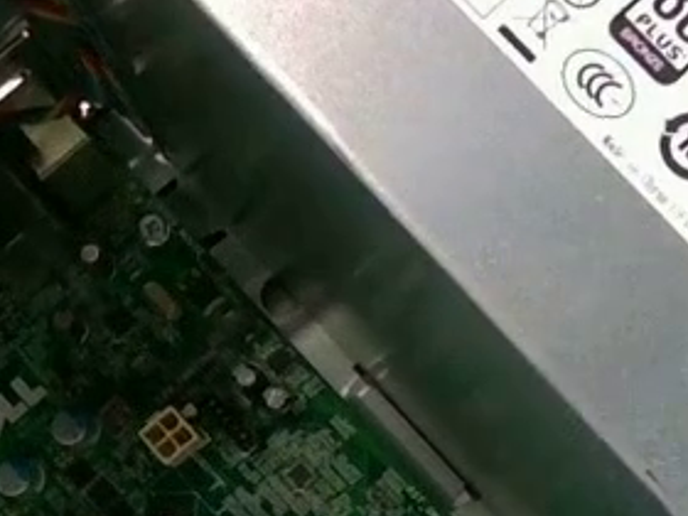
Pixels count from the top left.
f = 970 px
What's the camera's distance to the spot at pixel (129, 232)?
9.5 inches

Can you tell how far the spot at pixel (681, 305) is from the camera?
3.6 inches

I need to know: is the spot at pixel (355, 468) nearer the camera than the grey power-supply box located at (676, 143) is? Return a boolean.
False

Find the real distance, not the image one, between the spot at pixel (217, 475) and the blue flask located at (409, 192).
I'd need a view that shows the blue flask, and this one doesn't.

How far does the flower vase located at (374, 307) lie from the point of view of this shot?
There isn't a flower vase in this view.

